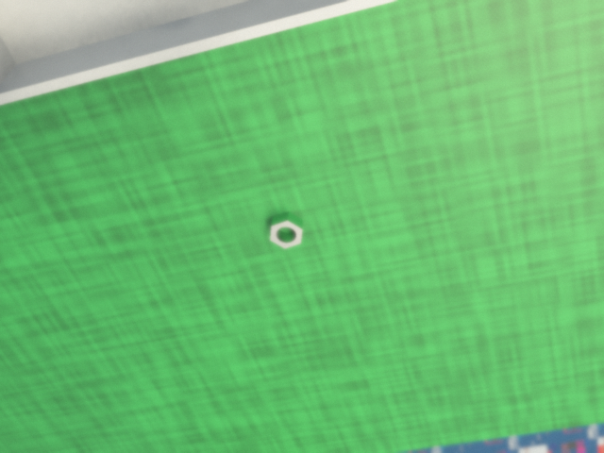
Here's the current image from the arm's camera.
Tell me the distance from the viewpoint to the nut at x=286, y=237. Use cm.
40.0 cm
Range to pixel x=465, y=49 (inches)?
13.2 in
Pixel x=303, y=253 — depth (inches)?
16.2 in
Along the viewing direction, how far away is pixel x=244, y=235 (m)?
0.406 m
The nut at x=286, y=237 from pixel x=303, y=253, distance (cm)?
1.7 cm
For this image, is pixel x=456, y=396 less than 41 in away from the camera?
yes
